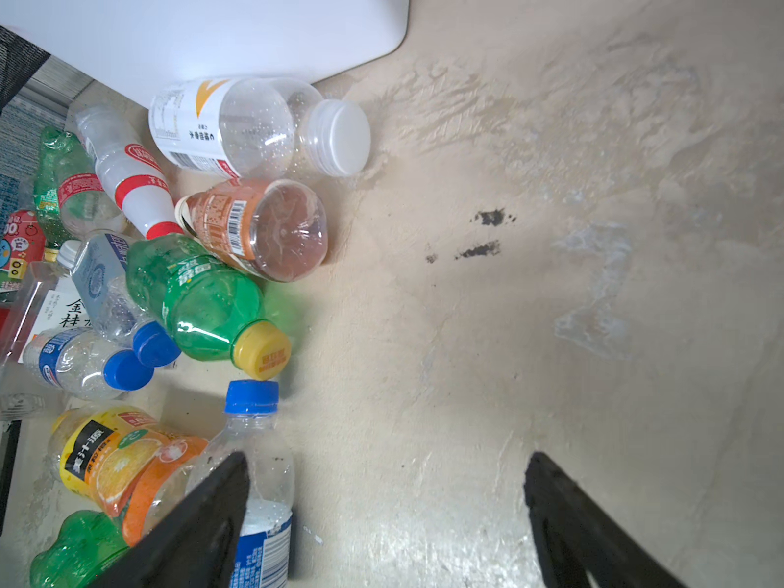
(1) For someone behind the camera facing the same way, is the green bottle located at (205, 299) on their left-hand side?
Solution: Yes
(2) Ranking the objects by how close they appear to the image's bottom edge, closest first, does the green bottle located at (205, 299) rank above the white-capped bottle located at (257, 127)?
Solution: Yes
